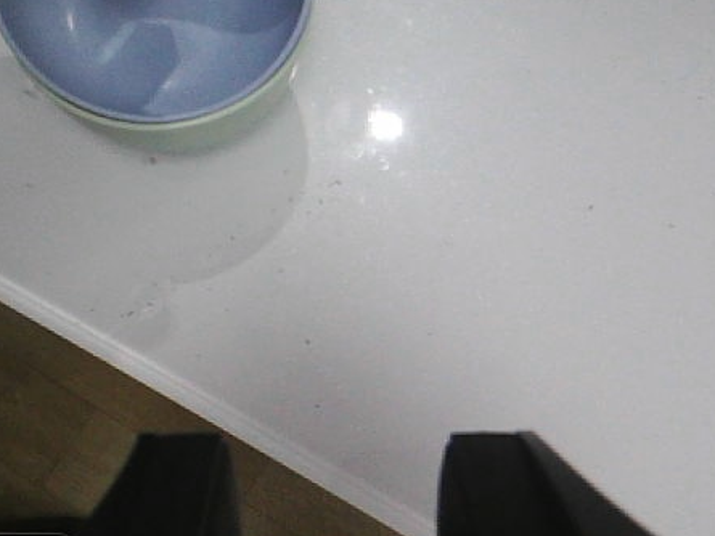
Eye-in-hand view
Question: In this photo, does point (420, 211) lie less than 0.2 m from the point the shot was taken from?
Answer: No.

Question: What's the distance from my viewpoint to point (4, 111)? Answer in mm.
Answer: 390 mm, roughly.

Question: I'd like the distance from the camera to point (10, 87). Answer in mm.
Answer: Depth: 396 mm.

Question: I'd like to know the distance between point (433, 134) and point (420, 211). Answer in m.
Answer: They're about 0.043 m apart.

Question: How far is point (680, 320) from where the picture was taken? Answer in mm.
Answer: Approximately 356 mm.

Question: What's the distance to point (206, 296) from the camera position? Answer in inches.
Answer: 13.9 in, roughly.

